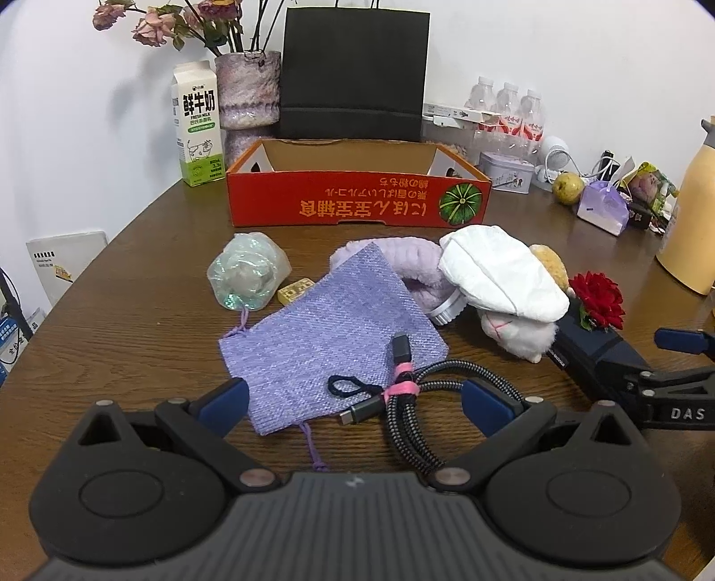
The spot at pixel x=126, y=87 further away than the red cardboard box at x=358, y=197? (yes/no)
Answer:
yes
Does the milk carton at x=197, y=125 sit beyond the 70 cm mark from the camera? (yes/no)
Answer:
no
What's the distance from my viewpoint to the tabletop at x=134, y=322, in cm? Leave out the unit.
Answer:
24.6
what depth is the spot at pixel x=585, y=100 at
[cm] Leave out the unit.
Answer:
56.4
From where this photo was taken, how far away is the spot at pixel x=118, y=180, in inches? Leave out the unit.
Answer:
25.9
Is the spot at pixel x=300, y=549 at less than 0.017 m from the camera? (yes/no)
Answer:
no
